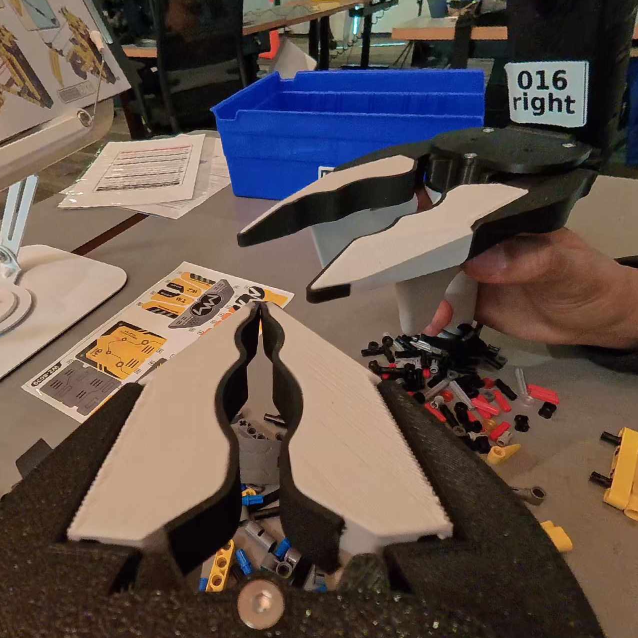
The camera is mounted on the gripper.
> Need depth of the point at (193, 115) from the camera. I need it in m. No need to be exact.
2.00m
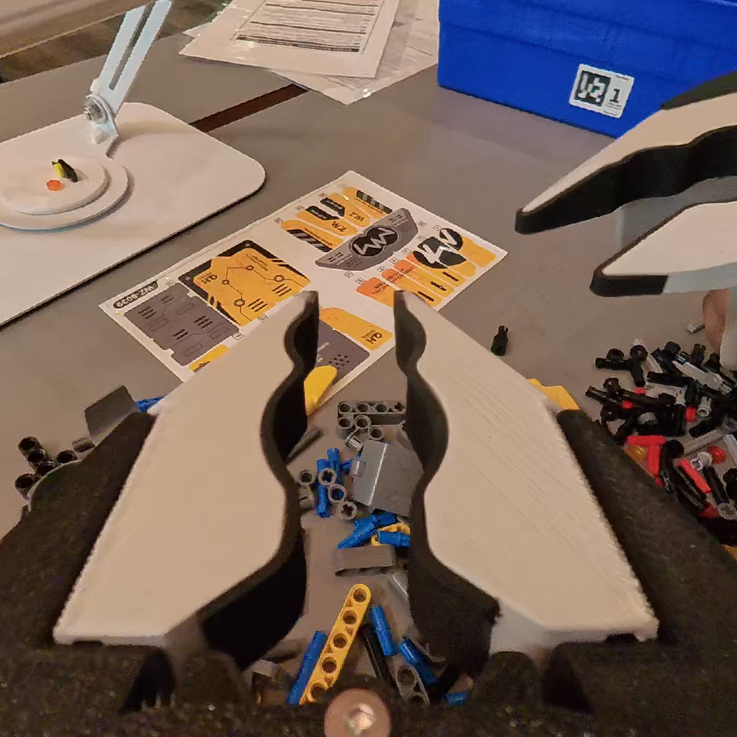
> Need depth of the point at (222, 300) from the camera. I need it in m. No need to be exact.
0.30m
